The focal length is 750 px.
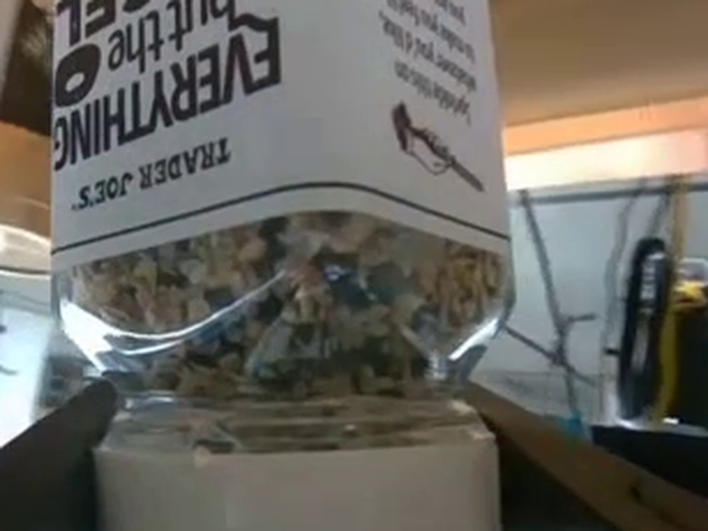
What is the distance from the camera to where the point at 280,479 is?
7.2 cm

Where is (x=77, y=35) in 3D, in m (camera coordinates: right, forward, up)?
(-0.033, 0.087, 0.028)

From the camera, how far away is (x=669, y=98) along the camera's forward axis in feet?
0.671

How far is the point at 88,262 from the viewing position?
83 millimetres

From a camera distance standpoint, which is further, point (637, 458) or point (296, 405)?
point (637, 458)

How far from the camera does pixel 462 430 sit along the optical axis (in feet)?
0.270

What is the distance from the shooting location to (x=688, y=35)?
0.654 ft

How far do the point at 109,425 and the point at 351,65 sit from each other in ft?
0.159

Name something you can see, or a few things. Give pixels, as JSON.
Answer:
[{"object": "clear seasoning jar", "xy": [270, 206]}]

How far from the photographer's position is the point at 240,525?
72 mm

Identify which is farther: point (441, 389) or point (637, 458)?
point (637, 458)

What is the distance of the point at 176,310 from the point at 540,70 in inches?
6.53

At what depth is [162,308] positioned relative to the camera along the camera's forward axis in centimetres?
8.0

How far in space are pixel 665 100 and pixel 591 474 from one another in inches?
5.93

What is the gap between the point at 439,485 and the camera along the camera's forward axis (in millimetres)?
77

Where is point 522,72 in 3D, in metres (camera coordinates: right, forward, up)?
(0.046, 0.221, 0.054)
